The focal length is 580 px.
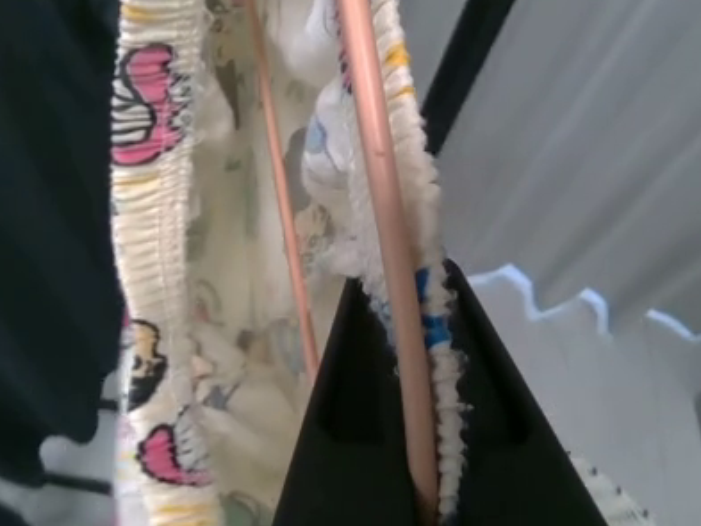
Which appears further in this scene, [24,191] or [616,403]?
[616,403]

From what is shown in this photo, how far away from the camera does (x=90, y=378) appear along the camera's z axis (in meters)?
0.665

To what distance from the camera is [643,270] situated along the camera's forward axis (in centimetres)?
128.2

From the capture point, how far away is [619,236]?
3.933ft

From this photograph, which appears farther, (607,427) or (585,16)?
(607,427)

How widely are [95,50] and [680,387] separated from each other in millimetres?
1430

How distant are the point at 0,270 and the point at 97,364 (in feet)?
0.791

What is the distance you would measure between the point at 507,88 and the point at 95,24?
708mm

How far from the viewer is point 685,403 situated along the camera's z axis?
4.406ft

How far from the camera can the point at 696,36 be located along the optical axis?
833 millimetres

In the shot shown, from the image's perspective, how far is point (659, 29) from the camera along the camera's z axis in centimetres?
83.7

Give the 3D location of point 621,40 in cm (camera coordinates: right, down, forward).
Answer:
(40.7, -33.4, 86.0)

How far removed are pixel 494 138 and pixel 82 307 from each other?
0.764 m

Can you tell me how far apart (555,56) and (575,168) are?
255 mm

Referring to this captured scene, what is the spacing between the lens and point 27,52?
1.247 ft

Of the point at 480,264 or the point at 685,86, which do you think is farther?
the point at 480,264

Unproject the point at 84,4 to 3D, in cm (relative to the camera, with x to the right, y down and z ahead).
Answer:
(-18.6, -18.2, 40.7)

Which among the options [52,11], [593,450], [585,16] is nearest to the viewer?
[52,11]

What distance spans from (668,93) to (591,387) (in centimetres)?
68.7

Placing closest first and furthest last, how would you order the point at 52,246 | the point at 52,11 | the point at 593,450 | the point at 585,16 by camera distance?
the point at 52,11, the point at 52,246, the point at 585,16, the point at 593,450

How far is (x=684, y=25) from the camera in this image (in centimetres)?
82.5

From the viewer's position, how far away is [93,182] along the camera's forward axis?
0.501m

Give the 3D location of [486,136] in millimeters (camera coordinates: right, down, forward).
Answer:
(248, -231, 1050)
